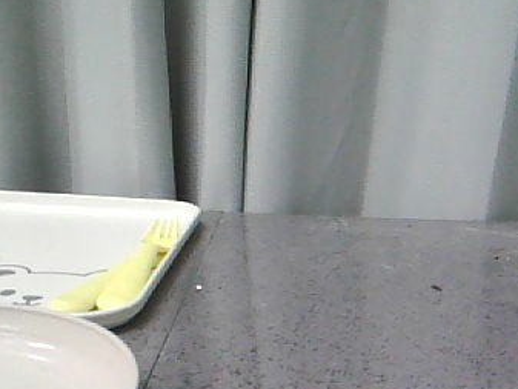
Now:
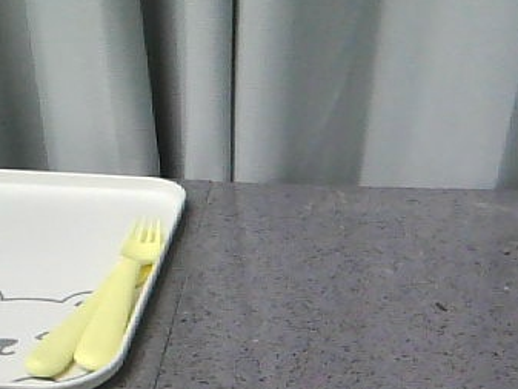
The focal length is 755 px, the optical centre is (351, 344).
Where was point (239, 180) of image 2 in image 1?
[248, 211]
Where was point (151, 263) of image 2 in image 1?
[166, 253]
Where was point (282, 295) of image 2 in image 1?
[288, 278]
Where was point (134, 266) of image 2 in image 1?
[151, 251]
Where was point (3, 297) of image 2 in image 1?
[31, 271]
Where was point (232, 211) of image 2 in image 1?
[242, 228]
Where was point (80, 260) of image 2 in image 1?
[102, 251]
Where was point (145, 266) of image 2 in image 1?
[161, 253]
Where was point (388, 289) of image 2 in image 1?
[387, 277]
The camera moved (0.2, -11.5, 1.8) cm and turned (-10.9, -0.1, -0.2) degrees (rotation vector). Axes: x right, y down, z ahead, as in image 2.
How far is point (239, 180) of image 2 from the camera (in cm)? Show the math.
Match in image 1: (248, 211)
Lens distortion: small
With the camera's turn undone = (248, 211) rotated by (10.9, 0.1, 0.2) degrees = (245, 56)
Disparity in y = 56 - 180 = -124 px
Pixels from centre = 56 - 344 = -288 px
Depth = (focal length * move down - pixels from centre * move ahead) / disparity = (755 * (-11.5) - (-288) * 1.8) / (-124) = (-8682.5 - (-518.4)) / (-124) = -8164.1 / (-124) = 65.8 cm
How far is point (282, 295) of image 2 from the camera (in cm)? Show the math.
Match in image 1: (288, 278)
Lens distortion: small
With the camera's turn undone = (288, 278) rotated by (10.9, 0.1, 0.2) degrees = (288, 129)
Disparity in y = 129 - 295 = -166 px
Pixels from centre = 129 - 344 = -215 px
Depth = (focal length * move down - pixels from centre * move ahead) / disparity = (755 * (-11.5) - (-215) * 1.8) / (-166) = (-8682.5 - (-387)) / (-166) = -8295.5 / (-166) = 50.0 cm
